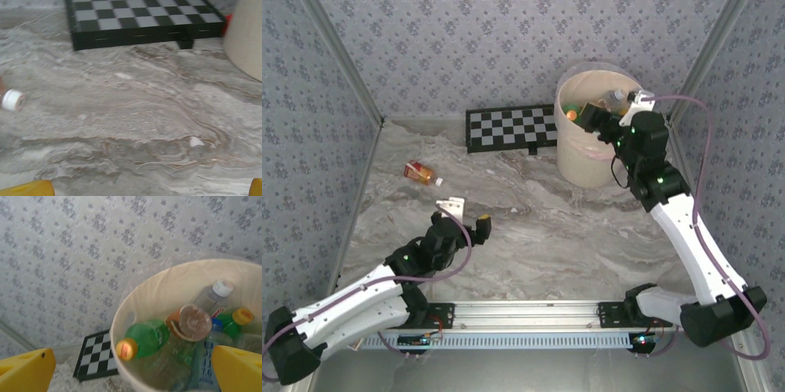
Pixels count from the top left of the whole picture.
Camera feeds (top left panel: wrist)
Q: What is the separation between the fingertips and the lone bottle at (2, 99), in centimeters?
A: Approx. 28.1cm.
